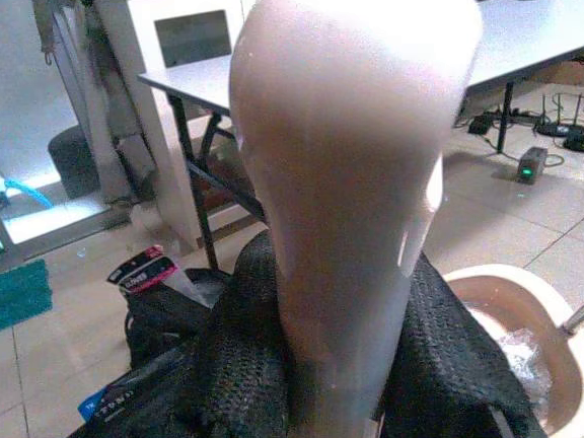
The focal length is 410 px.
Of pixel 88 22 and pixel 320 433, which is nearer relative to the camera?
pixel 320 433

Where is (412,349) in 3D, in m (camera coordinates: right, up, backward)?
(0.018, -0.019, -0.061)

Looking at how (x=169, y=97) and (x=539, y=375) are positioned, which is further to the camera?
(x=169, y=97)

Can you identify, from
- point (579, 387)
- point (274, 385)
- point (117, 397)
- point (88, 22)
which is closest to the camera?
point (274, 385)

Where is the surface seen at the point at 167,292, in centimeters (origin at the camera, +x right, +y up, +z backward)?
(-25.6, -15.2, -85.7)

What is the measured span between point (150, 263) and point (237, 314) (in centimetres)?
83.8

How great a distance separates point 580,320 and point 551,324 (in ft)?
0.120

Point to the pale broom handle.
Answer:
[348, 162]

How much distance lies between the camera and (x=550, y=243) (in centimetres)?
126.9

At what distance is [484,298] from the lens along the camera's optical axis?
1.872 feet

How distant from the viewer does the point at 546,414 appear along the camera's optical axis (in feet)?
1.591

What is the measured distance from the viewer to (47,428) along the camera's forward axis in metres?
0.933

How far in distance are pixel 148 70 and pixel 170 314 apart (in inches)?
28.11

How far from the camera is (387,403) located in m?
0.069

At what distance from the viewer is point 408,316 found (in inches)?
2.54

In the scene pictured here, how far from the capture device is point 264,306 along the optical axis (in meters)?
0.066

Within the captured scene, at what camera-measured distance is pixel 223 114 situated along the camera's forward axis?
642mm

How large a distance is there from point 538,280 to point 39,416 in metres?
1.071
